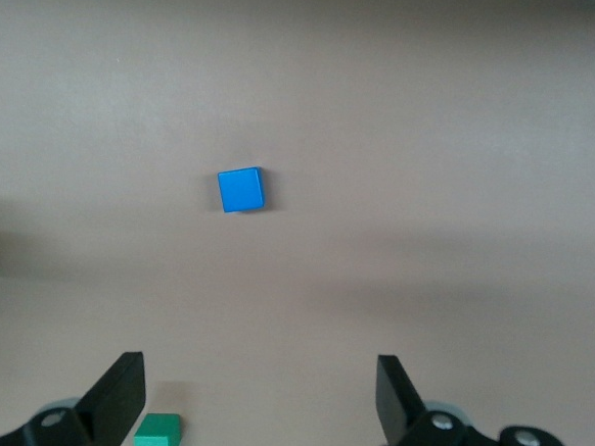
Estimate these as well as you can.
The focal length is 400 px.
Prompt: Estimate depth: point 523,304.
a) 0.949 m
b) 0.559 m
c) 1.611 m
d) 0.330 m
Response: b)

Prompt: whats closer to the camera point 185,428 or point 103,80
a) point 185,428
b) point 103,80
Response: b)

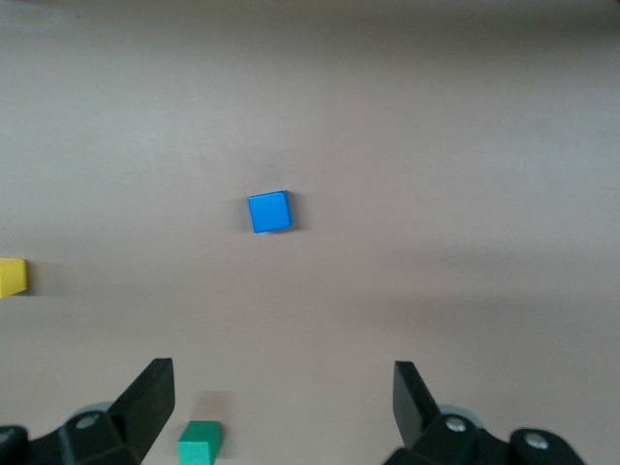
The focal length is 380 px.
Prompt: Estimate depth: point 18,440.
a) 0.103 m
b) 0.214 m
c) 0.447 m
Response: a)

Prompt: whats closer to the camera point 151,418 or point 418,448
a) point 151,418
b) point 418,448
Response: b)

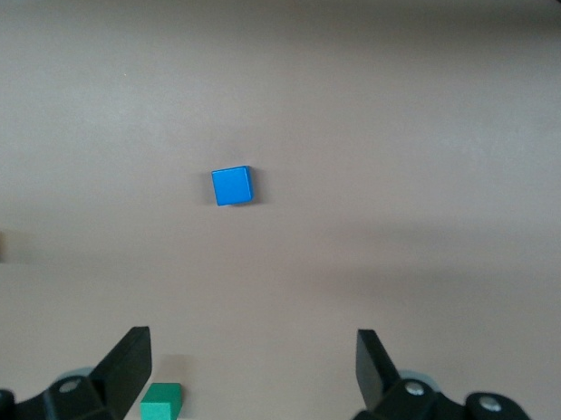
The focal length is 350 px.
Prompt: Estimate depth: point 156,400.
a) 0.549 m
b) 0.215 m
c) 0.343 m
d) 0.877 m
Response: a)

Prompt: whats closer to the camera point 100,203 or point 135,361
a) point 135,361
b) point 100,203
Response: a)

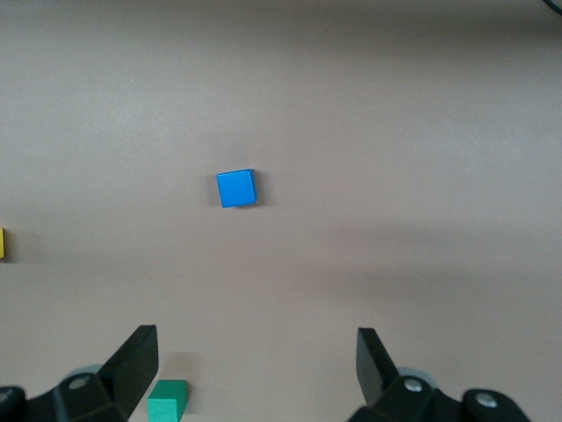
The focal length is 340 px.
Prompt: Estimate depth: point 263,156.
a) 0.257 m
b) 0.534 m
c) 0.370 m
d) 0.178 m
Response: b)

